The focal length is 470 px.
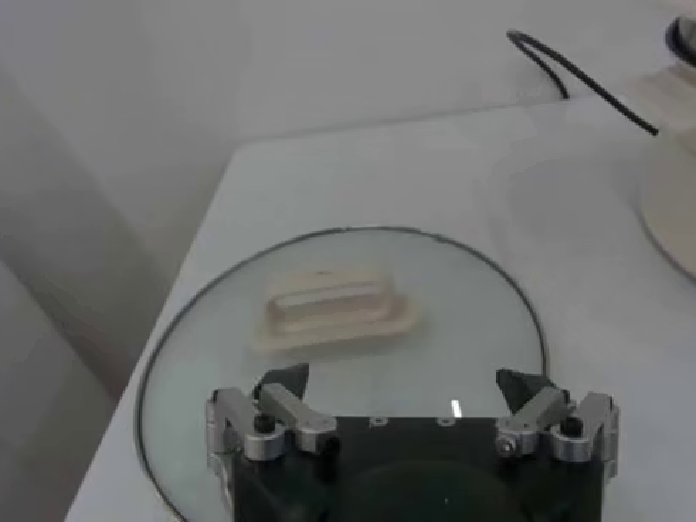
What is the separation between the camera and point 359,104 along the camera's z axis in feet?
1.948

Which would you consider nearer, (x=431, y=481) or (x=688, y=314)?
(x=431, y=481)

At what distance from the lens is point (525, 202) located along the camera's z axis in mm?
423

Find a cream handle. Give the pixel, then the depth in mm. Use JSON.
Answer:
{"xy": [335, 312], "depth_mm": 300}

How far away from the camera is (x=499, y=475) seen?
5.26 inches

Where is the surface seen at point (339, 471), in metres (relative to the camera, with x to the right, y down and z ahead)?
(-0.002, 0.062, 0.138)

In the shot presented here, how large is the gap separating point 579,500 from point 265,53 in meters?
0.554

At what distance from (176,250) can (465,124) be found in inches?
17.80

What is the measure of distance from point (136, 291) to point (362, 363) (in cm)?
57.0

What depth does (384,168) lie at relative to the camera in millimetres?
516

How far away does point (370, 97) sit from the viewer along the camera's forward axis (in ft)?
1.933

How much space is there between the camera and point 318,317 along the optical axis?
30.0 centimetres

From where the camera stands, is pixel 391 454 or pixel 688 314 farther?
pixel 688 314

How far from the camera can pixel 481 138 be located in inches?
21.00

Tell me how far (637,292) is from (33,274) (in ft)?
2.613

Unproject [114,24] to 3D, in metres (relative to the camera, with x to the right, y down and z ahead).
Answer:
(-0.258, -0.261, 0.532)

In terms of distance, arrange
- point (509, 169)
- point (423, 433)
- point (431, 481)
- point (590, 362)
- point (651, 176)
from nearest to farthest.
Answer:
point (431, 481) → point (423, 433) → point (590, 362) → point (651, 176) → point (509, 169)

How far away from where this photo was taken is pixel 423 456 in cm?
14.2
